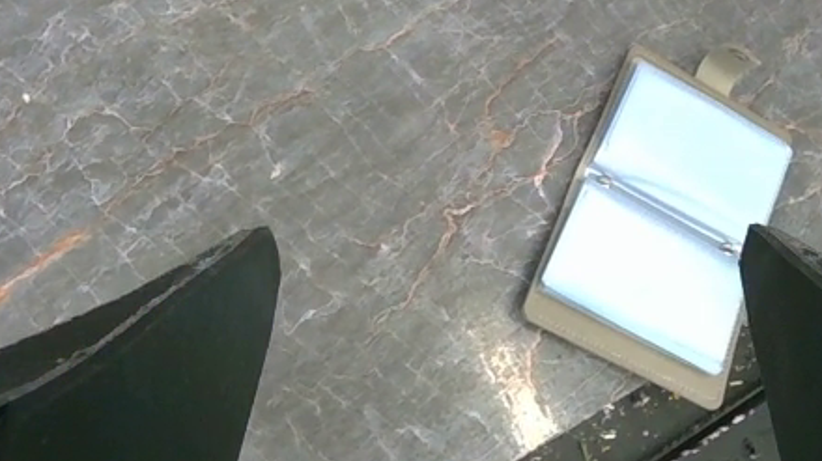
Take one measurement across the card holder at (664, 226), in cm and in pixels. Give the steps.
Physical span ≈ 14.5 cm
Edges: (618, 363), (720, 97)
Span in the image = √((720 - 618)² + (363 - 97)²) = 285 px
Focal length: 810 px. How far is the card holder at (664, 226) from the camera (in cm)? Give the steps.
Depth = focal length × physical span / span in the image = 810 × 14.5 / 285 = 41.2 cm
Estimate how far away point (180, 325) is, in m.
0.106
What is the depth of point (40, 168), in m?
0.330
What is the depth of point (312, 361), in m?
0.339
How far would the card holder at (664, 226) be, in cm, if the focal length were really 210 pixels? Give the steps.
Depth = focal length × physical span / span in the image = 210 × 14.5 / 285 = 10.7 cm
